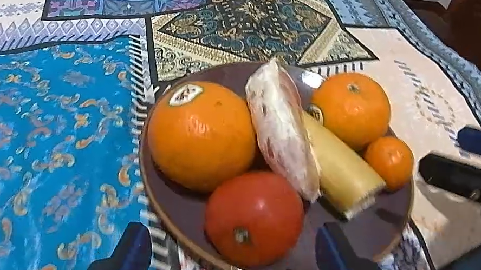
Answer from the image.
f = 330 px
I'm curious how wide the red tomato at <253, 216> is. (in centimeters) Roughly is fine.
5 cm.
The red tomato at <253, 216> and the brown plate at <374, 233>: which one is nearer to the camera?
The red tomato.
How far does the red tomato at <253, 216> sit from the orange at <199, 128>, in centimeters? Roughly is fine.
5 cm.
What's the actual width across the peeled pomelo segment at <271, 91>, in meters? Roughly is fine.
0.03 m.
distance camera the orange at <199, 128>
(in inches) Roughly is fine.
7 in.
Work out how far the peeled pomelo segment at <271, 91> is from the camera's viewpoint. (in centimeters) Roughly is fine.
19 cm.
